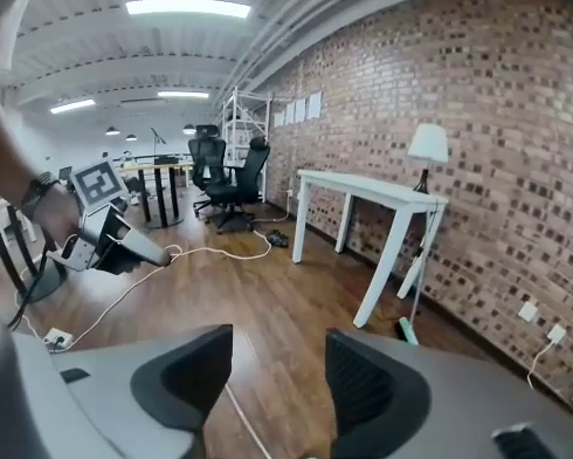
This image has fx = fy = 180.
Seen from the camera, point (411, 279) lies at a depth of 101 cm.
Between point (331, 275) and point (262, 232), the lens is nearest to point (331, 275).
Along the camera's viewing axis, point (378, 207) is 128 cm out.
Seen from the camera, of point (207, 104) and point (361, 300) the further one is point (207, 104).
